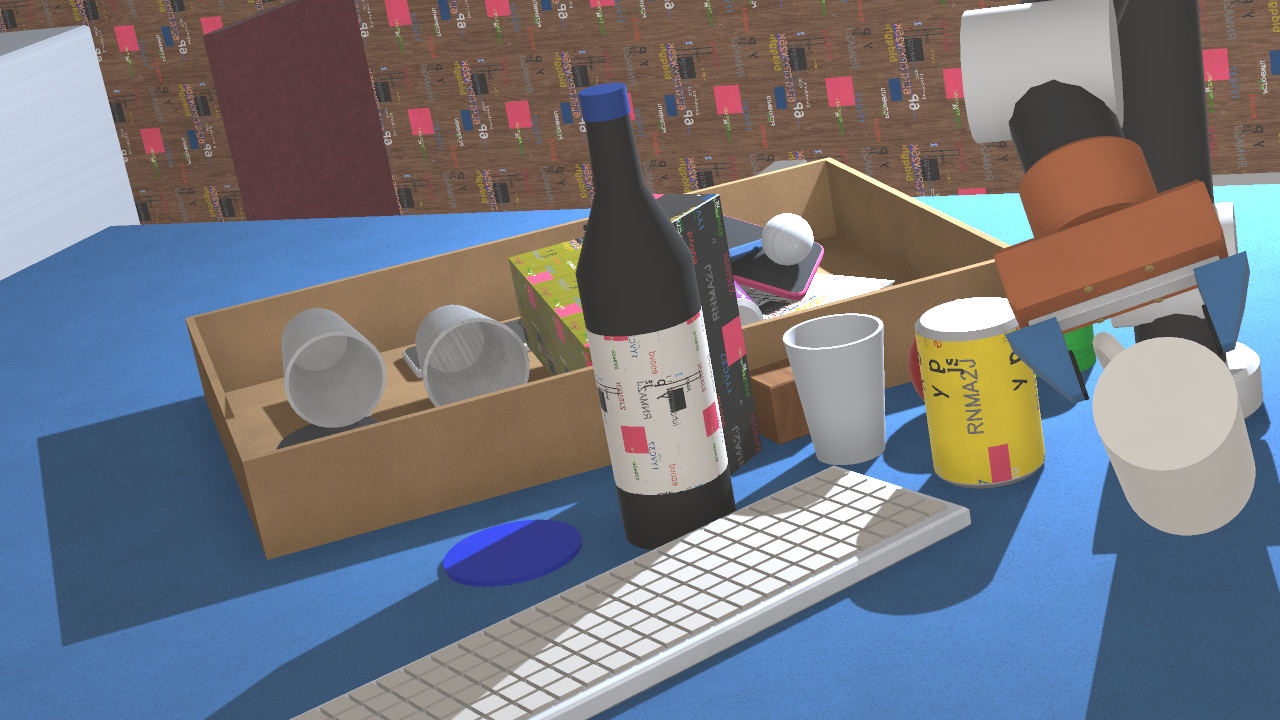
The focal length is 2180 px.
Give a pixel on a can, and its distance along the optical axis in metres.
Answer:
[978, 395], 1.407 metres

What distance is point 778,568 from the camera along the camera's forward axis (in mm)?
1332

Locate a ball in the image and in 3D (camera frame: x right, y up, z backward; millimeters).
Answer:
(787, 239), at (120, 98, -1774)

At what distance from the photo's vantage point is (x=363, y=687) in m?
1.277

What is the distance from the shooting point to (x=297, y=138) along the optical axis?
14.165ft

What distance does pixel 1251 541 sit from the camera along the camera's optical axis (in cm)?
129.4

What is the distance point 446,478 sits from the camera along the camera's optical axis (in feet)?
5.094

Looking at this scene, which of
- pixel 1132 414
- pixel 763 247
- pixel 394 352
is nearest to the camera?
pixel 1132 414

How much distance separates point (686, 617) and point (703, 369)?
0.607 ft

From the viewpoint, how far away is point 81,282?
7.722 feet

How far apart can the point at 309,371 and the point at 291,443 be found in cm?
9.5

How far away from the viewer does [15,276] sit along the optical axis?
7.971 ft

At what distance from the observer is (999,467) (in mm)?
1423

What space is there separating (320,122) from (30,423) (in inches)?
99.46

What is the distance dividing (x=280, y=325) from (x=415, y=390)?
0.159 meters

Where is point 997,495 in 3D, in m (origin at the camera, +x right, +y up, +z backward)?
(0.232, -0.088, -1.419)

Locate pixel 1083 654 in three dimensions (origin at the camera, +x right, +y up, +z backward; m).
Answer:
(0.244, -0.162, -1.200)

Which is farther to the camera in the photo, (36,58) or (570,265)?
(36,58)

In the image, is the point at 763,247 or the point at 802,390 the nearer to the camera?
the point at 802,390
